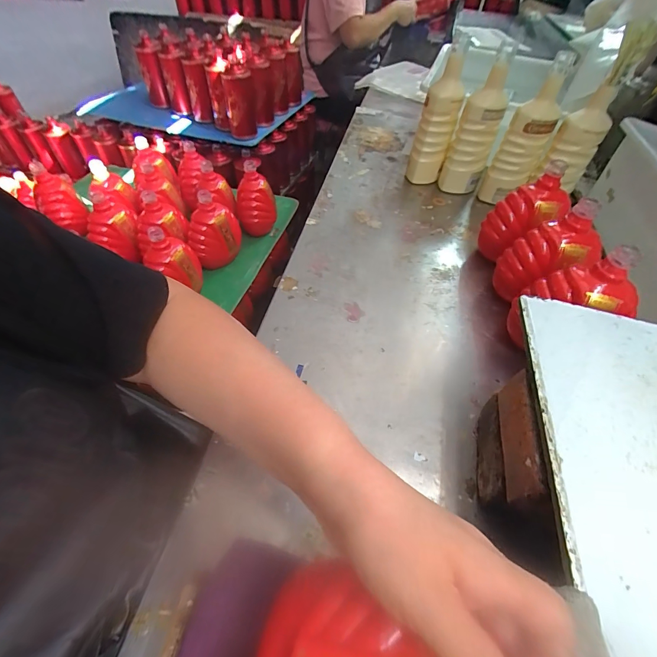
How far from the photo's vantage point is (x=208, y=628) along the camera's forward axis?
23.0 cm

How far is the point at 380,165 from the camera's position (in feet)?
2.669

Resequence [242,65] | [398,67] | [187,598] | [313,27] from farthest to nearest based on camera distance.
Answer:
[398,67] > [313,27] > [242,65] > [187,598]

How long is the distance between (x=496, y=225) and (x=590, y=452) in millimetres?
419

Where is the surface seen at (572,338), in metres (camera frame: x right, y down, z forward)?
(0.245, 0.010, 0.347)

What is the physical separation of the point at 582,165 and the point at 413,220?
33.3 centimetres

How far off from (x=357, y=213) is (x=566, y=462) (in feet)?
1.790

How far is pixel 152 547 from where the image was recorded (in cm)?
29.9

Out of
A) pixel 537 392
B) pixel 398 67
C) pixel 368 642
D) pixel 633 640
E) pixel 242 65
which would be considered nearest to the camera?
pixel 368 642

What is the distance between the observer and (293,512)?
33.7cm

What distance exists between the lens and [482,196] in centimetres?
76.8

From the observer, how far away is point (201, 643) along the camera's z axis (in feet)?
0.748

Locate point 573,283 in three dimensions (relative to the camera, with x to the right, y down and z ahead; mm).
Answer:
(305, -56, 430)

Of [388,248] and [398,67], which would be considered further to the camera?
[398,67]

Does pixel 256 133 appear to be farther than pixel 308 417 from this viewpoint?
Yes

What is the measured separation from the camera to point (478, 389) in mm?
447

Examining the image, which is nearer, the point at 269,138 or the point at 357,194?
the point at 357,194

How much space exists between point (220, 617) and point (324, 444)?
146 mm

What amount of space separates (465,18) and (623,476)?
1.060m

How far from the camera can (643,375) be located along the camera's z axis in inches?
12.87

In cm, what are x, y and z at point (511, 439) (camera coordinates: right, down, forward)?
(16.8, 10.2, 31.7)

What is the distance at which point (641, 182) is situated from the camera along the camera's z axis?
0.586m

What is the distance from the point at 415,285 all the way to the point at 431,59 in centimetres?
95.8
